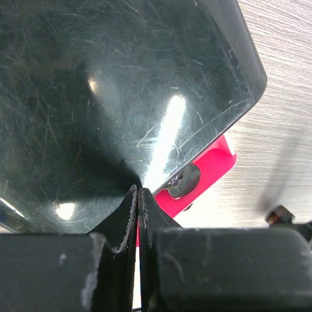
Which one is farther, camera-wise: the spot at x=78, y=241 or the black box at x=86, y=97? The black box at x=86, y=97
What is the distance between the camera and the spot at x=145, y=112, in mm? 125 mm
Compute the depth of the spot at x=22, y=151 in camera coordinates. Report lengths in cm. 10.7 cm
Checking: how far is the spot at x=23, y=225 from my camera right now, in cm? 11.9 cm
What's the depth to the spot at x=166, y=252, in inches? 1.3 in
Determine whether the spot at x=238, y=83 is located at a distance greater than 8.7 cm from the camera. Yes
